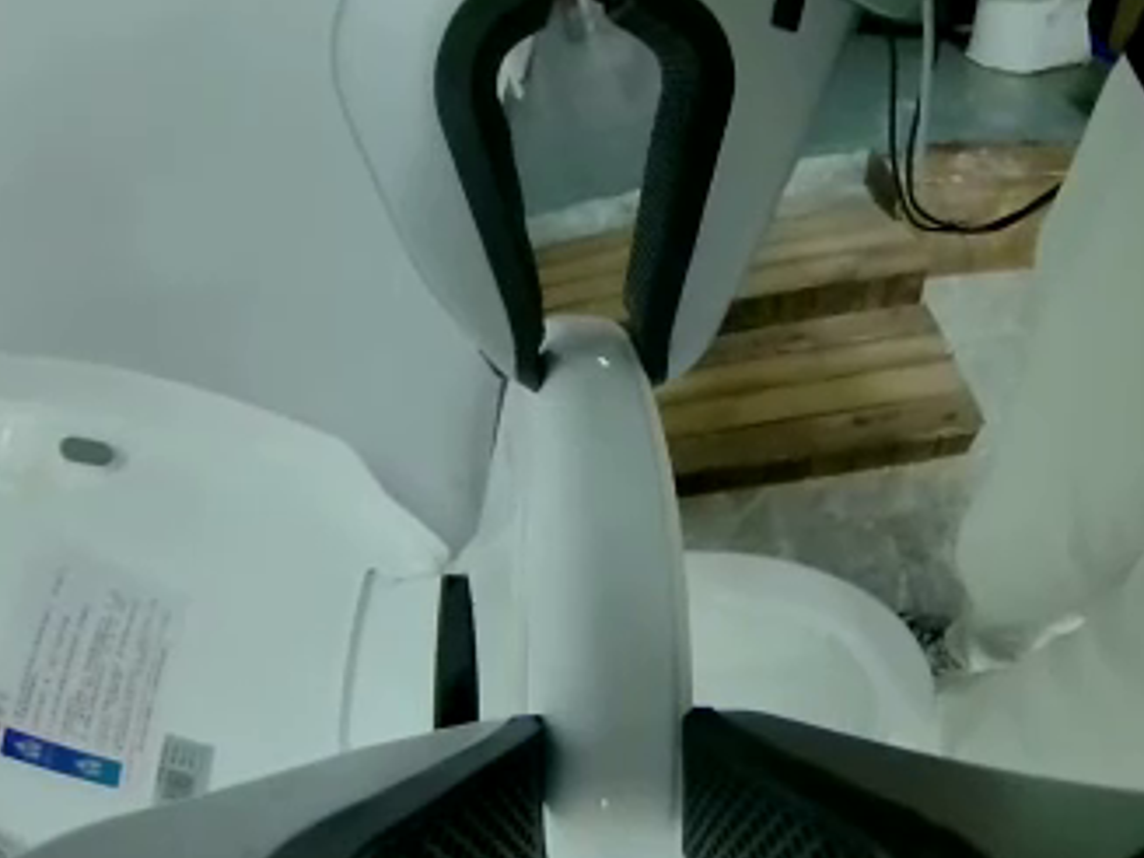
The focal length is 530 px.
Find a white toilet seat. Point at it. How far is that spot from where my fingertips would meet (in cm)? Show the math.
Where the fingertips would meet: at (636, 704), depth ≈ 11.0 cm
White toilet seat: at (603, 586), depth ≈ 10.1 cm
Forward = object depth - fingertip depth = 10.1 - 11.0 = -0.9 cm
Right of the fingertips ≈ -0.7 cm
Down from the fingertips ≈ -2.9 cm
Total distance = √(forward² + right² + down²) = √((-0.9)² + (-0.7)² + (-2.9)²) = 3.1 cm
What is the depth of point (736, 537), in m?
1.02
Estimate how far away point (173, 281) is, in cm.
44.2
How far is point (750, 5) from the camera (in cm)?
8.0
